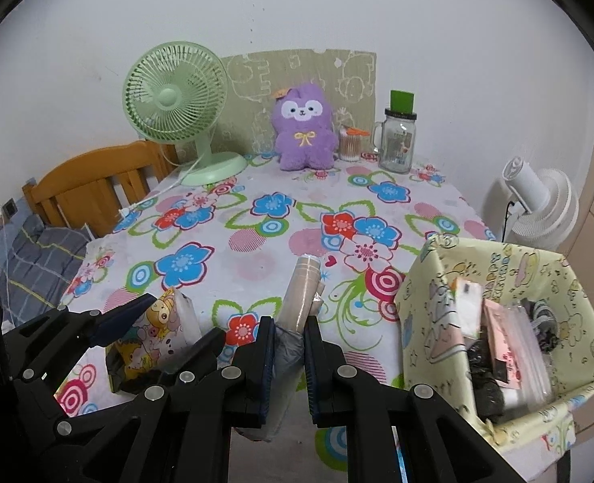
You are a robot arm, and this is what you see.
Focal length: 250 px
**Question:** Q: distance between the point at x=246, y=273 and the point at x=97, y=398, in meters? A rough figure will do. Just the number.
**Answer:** 0.23

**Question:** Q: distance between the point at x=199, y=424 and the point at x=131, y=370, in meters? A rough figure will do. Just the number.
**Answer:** 0.10

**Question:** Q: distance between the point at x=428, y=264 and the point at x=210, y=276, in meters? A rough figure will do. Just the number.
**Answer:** 0.24

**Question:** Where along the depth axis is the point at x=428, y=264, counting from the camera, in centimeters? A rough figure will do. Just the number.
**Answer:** 16

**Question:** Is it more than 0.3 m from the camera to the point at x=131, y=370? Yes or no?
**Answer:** No

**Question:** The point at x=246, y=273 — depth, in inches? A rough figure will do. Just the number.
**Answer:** 11

